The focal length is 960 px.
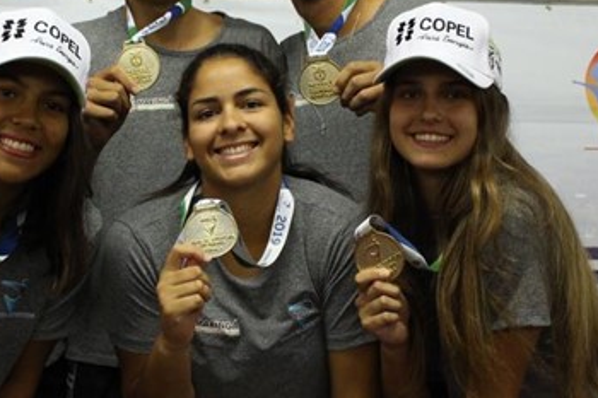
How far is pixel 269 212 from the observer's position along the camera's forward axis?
2112 mm

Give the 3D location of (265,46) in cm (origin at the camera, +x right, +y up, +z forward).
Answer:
(-9, 39, 248)

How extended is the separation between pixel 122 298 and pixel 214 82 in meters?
0.51

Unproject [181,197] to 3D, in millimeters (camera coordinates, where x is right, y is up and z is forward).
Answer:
(-264, 4, 2143)

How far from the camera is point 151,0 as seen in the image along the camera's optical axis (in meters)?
2.40

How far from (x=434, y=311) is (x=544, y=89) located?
1.83m

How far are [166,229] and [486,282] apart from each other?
0.68 meters

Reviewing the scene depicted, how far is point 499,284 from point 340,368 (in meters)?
0.38

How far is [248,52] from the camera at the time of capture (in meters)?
2.15

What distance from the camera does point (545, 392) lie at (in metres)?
2.10

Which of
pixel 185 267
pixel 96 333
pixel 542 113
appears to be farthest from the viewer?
pixel 542 113

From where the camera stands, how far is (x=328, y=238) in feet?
6.85

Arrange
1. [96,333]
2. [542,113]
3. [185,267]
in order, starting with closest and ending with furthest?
[185,267]
[96,333]
[542,113]

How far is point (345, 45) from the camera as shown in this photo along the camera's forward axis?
2.42 m

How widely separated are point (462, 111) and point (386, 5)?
1.76ft

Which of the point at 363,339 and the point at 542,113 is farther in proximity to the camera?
the point at 542,113

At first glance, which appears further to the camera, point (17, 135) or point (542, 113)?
point (542, 113)

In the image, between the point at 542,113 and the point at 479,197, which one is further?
the point at 542,113

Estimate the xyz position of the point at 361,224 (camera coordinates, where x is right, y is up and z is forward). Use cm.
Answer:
(13, -5, 197)

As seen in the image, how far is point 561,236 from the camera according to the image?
1995mm

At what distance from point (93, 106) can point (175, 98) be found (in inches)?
10.1

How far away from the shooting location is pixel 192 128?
6.82 feet

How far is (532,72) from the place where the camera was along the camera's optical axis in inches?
145
